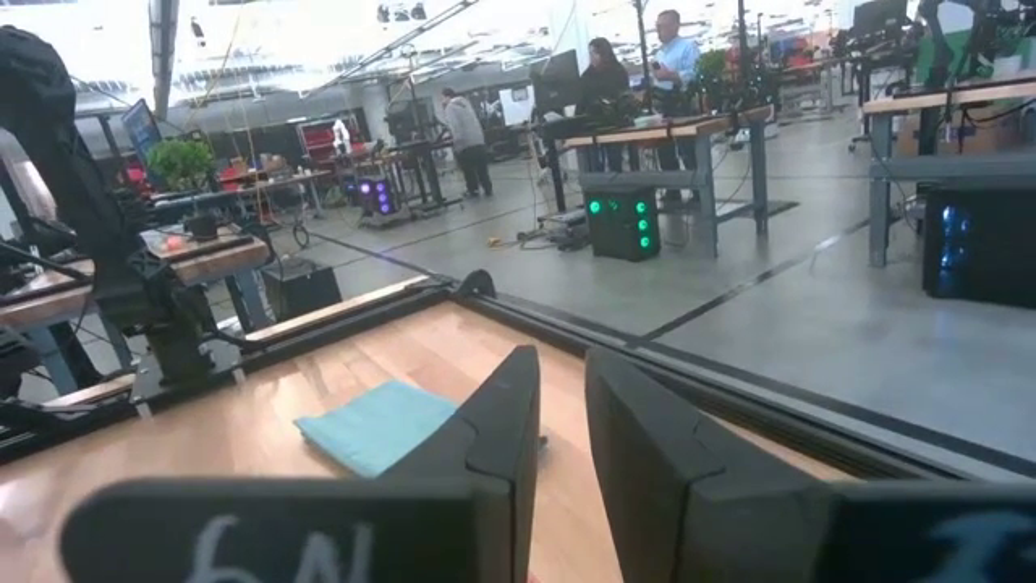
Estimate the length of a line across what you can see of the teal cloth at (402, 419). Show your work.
Real size ≈ 11.6 cm
Endpoints: (325, 452), (447, 401)
Size in pixels = √((447 − 325)² + (452 − 401)²) = 132 px
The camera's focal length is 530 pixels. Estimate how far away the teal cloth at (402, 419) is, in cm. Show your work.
Depth = focal length × real size ÷ size in pixels = 530 × 11.6 ÷ 132 = 46.6 cm
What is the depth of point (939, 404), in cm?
165.8
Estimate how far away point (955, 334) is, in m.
2.016
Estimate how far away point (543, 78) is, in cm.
357.5
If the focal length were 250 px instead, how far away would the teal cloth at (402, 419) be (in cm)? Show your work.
Depth = focal length × real size ÷ size in pixels = 250 × 11.6 ÷ 132 = 22.0 cm
